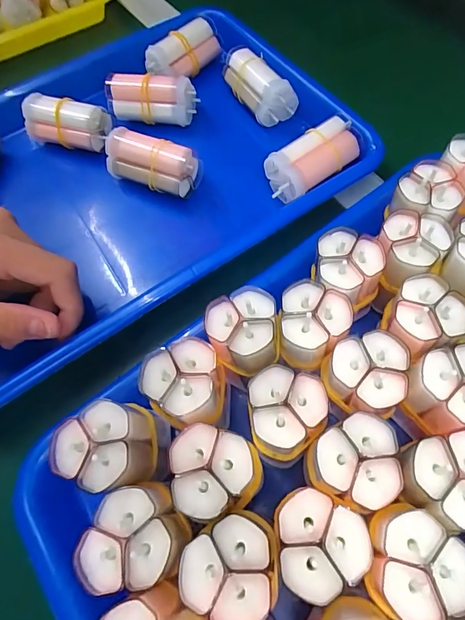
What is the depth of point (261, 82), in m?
0.33
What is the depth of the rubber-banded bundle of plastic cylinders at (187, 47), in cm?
36.5
